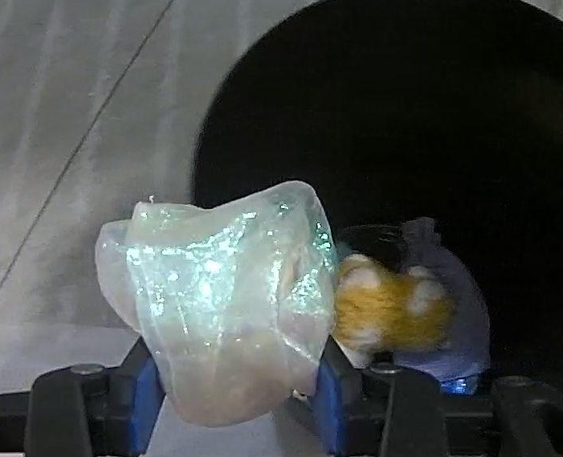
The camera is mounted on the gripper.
The depth of the plastic wrap at [222, 303] is 0.128 m.
Seen from the camera, the spot at pixel [414, 78] lies at a depth of 0.326 m.
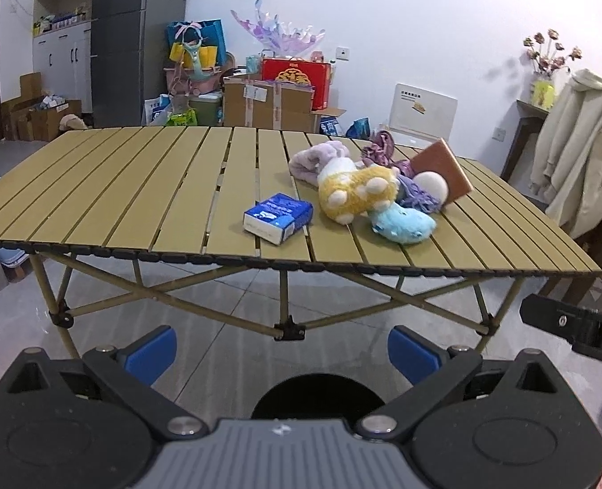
The depth of the spot at pixel [13, 150] is 1.932 m.
Seen from the camera, the flat pink sponge at [445, 170] lies at a depth of 0.488 m.
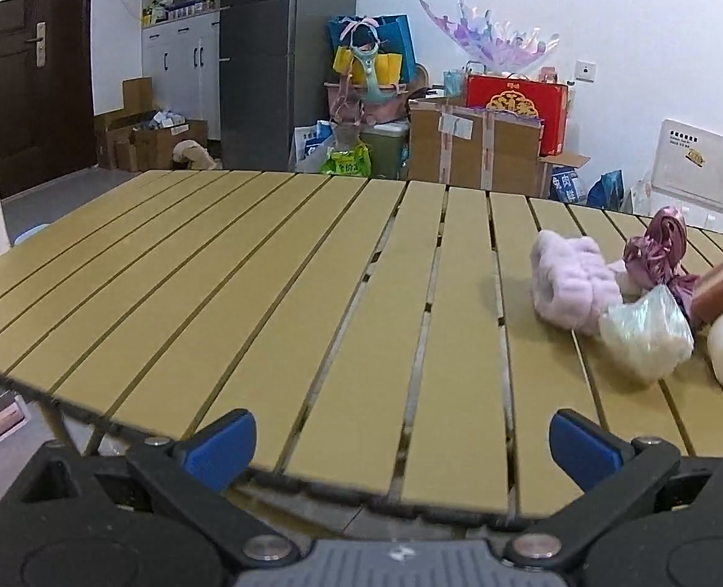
The depth of the purple ribbon wad at [656, 252] is 0.346 m.
Seen from the camera, the slatted tan table at [295, 283] lies at a depth of 0.394 m.
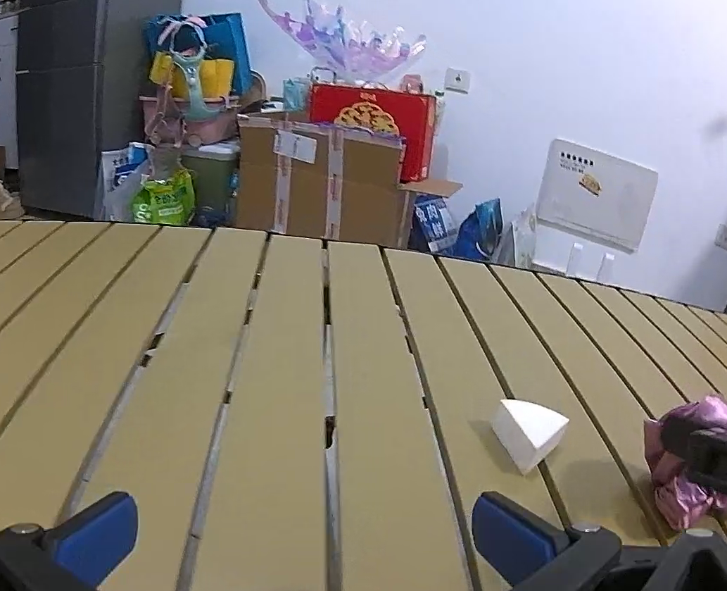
The depth of the white wedge-shaped scrap at [531, 432] is 0.267 m.
Seen from the camera, the spot at pixel [223, 307] lies at a depth of 0.388 m.
